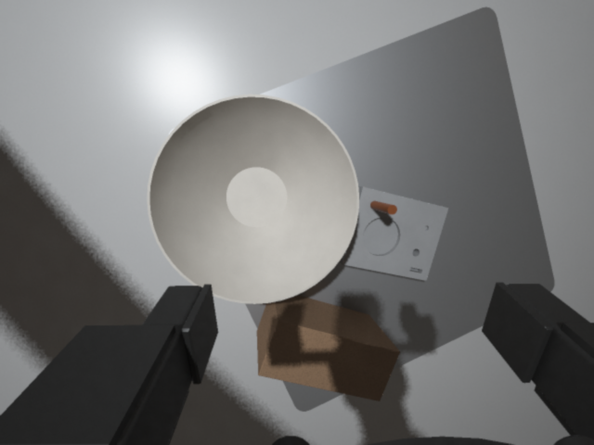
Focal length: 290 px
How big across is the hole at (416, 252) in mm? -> approximately 9 mm
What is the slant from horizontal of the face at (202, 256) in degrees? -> approximately 57°
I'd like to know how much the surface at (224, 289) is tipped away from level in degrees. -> approximately 66°
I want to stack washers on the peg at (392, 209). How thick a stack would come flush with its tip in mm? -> approximately 41 mm
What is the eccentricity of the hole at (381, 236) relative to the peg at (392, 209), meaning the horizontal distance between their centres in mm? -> approximately 36 mm
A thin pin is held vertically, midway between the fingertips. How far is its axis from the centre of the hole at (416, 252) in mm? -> approximately 158 mm
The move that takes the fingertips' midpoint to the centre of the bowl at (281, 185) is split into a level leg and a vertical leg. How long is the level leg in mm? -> approximately 29 mm
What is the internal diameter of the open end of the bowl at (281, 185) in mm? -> approximately 162 mm
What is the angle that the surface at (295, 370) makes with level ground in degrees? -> approximately 0°
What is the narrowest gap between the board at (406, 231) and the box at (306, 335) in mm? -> approximately 50 mm
